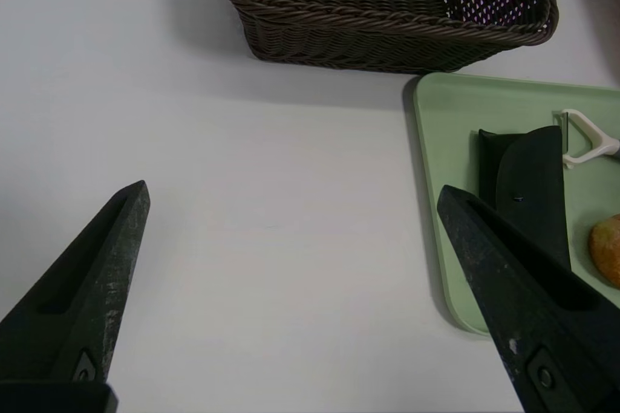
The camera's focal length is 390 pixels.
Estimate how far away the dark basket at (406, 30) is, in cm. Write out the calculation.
Physical span ≈ 26.8 cm
Edges: (244, 30), (554, 30)
Apparent span = 554 - 244 = 310 px
Distance from the camera = focal length · physical span / apparent span = 390 · 26.8 / 310 = 33.7 cm
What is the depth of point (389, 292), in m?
0.33
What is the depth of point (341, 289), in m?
0.33
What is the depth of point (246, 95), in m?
0.38
